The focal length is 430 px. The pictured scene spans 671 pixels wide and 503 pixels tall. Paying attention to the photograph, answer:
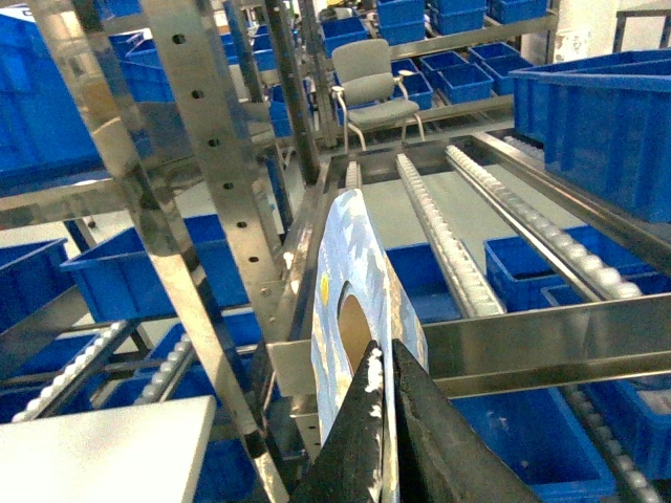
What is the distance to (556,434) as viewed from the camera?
77.6 centimetres

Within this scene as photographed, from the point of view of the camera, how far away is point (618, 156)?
1.878ft

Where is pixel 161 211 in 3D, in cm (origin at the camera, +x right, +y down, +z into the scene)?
(-19.2, -4.9, 44.3)

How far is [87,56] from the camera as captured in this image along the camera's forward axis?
0.370m

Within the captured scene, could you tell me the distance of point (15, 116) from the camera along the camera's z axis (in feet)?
1.583

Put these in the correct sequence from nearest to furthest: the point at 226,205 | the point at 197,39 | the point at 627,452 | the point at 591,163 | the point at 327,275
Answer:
1. the point at 327,275
2. the point at 197,39
3. the point at 226,205
4. the point at 591,163
5. the point at 627,452

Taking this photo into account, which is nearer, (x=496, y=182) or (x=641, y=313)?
(x=641, y=313)

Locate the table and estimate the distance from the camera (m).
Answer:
[106, 452], 0.557 m

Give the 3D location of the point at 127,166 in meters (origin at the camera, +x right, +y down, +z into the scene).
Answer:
(-0.213, -0.090, 0.411)

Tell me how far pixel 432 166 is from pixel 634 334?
84.7 centimetres

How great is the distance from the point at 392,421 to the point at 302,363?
14.78 inches

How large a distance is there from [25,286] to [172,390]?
66.6cm

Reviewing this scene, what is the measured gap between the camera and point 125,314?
1.057 meters

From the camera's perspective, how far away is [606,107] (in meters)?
0.580

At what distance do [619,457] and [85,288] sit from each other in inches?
48.01

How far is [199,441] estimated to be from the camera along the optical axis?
545 millimetres

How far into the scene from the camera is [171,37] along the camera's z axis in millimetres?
381
